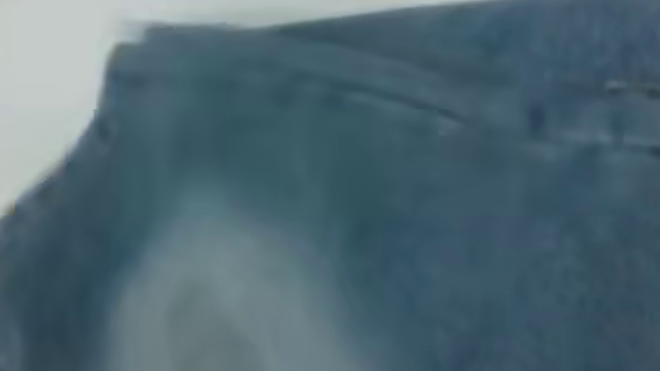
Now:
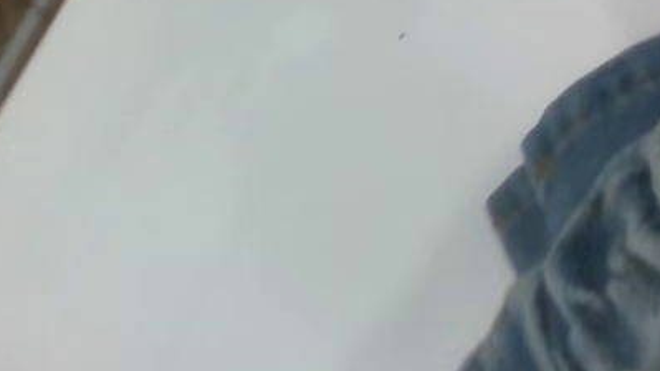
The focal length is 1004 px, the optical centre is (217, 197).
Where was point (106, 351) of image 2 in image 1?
out of view
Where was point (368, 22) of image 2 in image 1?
out of view
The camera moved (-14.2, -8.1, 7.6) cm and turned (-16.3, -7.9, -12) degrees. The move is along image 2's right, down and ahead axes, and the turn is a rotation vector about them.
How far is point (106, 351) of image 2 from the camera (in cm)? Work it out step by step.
Same point in image 1: out of view, so can't triangulate
Depth ~ 56.9 cm
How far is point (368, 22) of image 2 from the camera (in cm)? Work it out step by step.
Same point in image 1: out of view, so can't triangulate
Depth ~ 50.2 cm
